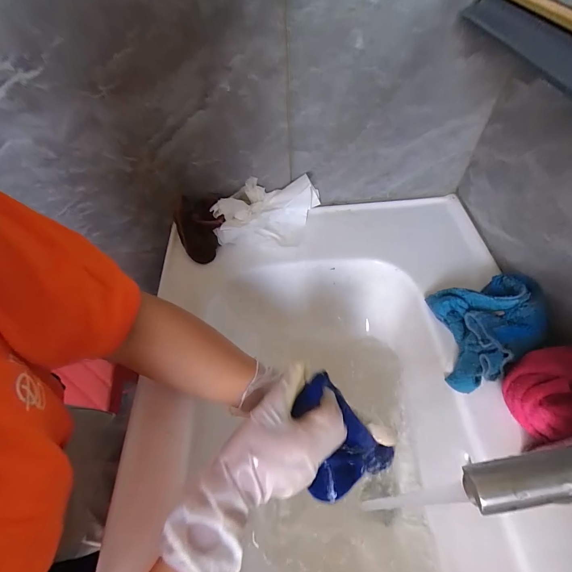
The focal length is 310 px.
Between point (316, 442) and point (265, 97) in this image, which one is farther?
point (265, 97)

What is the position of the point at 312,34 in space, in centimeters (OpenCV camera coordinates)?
(3.1, -28.8, 35.6)

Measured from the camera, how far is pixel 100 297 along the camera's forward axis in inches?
9.91

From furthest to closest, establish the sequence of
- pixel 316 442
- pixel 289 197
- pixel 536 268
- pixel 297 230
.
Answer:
pixel 297 230 → pixel 289 197 → pixel 536 268 → pixel 316 442

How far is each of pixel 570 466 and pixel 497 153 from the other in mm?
384

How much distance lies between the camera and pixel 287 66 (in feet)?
1.20

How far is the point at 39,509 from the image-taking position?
206mm

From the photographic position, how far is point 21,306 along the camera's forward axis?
20.6cm

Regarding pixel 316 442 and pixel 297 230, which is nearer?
pixel 316 442

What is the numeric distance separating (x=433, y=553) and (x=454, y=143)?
0.54 metres

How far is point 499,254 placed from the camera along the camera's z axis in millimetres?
431

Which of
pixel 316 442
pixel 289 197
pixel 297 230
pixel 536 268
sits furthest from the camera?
pixel 297 230

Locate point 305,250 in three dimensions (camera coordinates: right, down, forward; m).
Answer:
(0.029, -0.055, 0.475)

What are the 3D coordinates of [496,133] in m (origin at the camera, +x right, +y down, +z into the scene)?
(0.282, -0.204, 0.415)

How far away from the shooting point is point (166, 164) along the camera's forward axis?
0.46 meters

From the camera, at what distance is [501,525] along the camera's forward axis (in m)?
0.35

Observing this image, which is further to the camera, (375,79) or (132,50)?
(375,79)

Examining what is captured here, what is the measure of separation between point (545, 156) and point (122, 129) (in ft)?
1.72

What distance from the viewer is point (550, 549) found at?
12.38 inches

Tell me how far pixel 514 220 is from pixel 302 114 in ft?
1.03

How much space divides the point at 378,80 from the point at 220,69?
0.19 metres

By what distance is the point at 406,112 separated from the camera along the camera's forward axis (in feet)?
1.38

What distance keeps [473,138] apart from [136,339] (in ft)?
1.66
